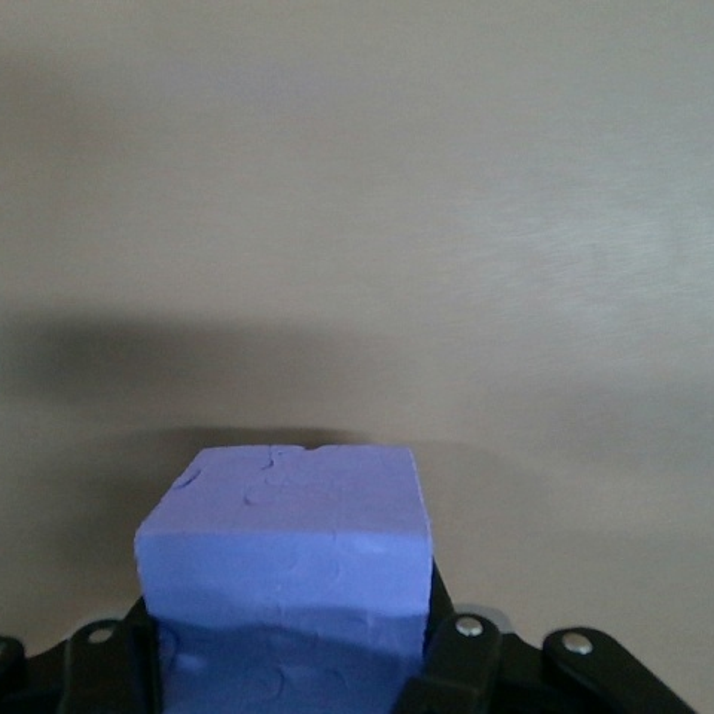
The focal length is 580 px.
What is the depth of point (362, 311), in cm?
19.9
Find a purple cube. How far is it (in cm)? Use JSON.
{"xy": [286, 557], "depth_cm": 11.4}
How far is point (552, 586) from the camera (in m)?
0.21
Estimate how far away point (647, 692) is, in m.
0.09
